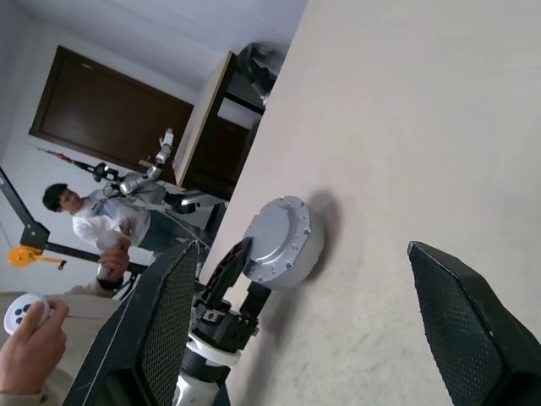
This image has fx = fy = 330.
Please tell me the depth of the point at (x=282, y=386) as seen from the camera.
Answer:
30.1 cm.
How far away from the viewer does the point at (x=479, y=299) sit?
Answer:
7.2 cm.
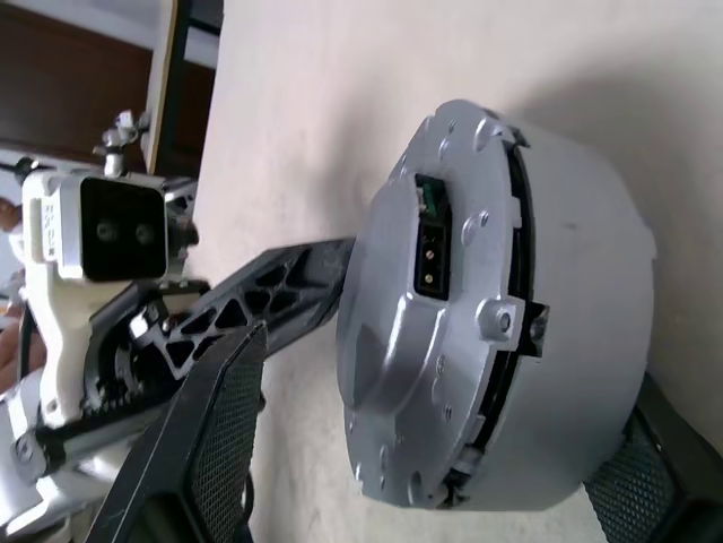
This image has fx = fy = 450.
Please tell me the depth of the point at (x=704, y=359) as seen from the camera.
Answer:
8.2 cm.
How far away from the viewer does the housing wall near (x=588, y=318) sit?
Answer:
6.7 cm.
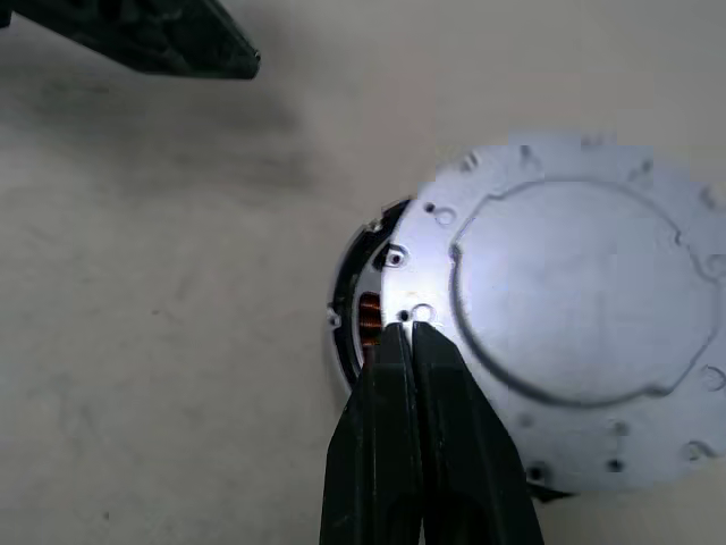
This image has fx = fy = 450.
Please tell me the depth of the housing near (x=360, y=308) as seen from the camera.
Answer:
11.9 cm.
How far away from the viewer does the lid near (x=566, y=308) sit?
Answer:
9.7 cm.
